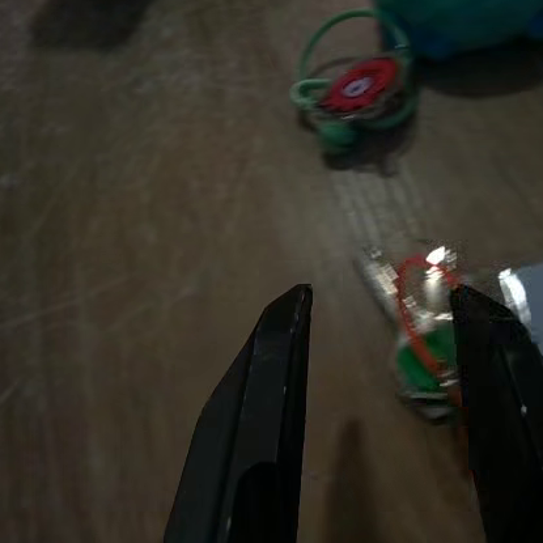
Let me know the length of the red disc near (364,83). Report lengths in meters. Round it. 0.03 m.
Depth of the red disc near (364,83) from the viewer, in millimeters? 202 mm.
